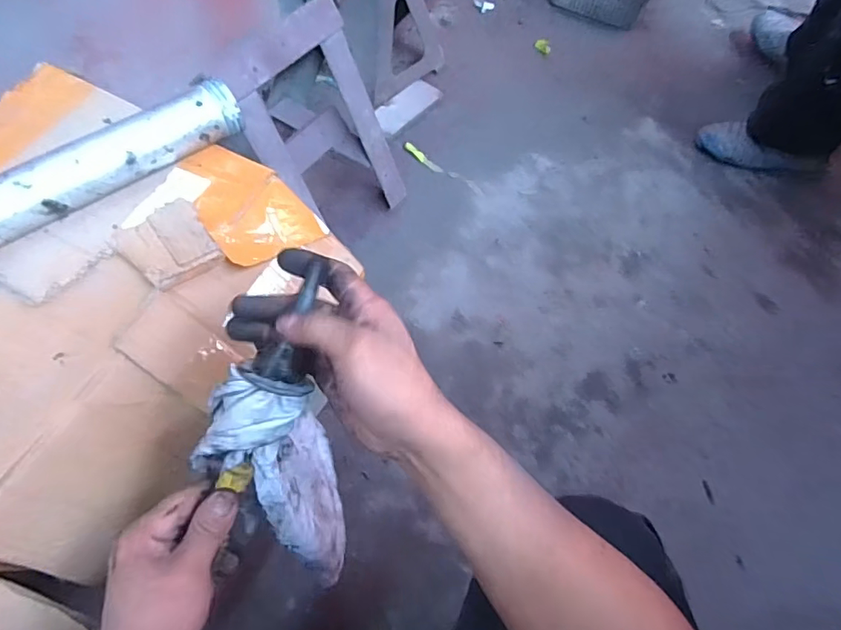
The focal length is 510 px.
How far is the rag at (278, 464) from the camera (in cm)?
45.0
